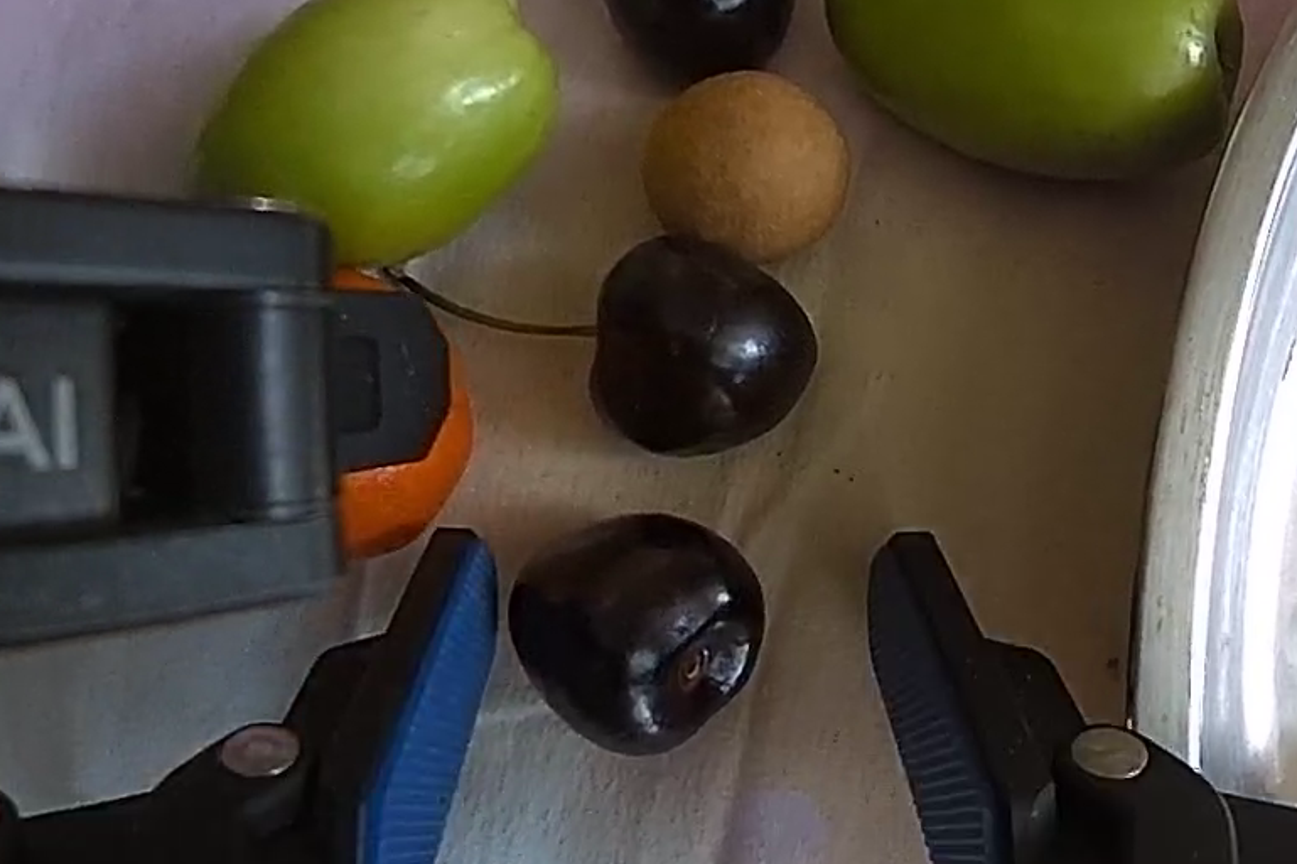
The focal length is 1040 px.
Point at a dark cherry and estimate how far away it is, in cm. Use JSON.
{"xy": [638, 633], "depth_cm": 11.3}
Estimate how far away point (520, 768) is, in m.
0.126
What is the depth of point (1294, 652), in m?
0.120
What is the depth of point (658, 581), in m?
0.116
